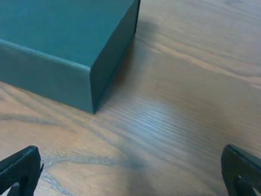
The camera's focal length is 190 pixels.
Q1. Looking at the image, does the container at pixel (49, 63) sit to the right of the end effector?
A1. No.

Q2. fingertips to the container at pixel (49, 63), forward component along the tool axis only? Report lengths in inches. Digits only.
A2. 4.0

